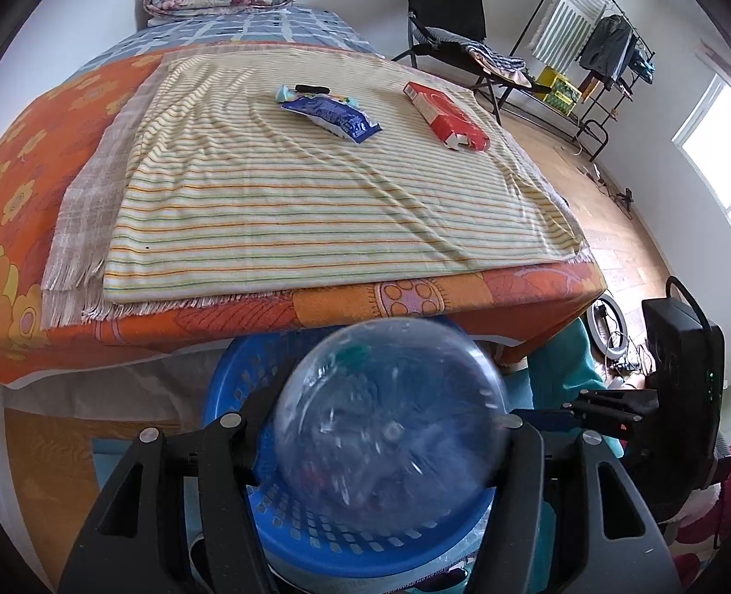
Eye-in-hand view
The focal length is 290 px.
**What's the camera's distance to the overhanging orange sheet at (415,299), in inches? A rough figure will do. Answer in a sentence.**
In camera coordinates, the overhanging orange sheet at (415,299) has a depth of 8 inches.

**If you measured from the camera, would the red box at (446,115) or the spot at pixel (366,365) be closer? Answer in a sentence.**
Looking at the red box at (446,115) and the spot at pixel (366,365), the camera sits closer to the spot at pixel (366,365).

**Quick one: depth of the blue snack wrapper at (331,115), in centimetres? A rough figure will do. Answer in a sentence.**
The camera sees the blue snack wrapper at (331,115) at a depth of 25 centimetres.

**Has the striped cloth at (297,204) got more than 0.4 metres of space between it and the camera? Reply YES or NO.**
NO

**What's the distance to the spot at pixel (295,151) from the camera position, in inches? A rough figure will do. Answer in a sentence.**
The range from the camera to the spot at pixel (295,151) is 9 inches.

